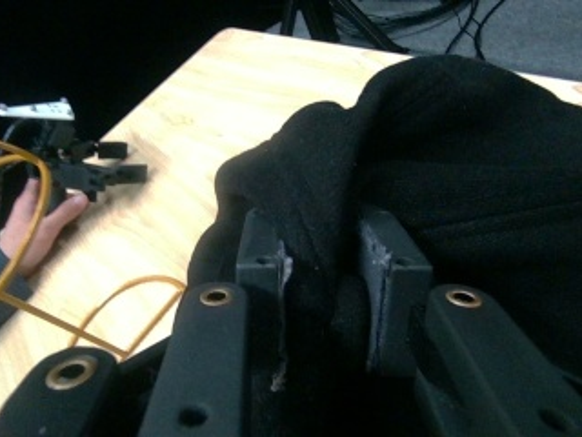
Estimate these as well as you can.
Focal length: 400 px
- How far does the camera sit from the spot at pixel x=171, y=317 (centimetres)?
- 37.0 centimetres.
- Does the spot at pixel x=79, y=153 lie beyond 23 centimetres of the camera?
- Yes.
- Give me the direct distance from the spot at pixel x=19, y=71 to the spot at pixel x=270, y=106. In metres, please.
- 0.957 metres.
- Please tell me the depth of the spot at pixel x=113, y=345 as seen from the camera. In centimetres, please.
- 37.7 centimetres.
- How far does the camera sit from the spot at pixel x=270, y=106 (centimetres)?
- 51.2 centimetres.
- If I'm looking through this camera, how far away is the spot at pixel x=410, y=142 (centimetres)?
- 13.7 centimetres.
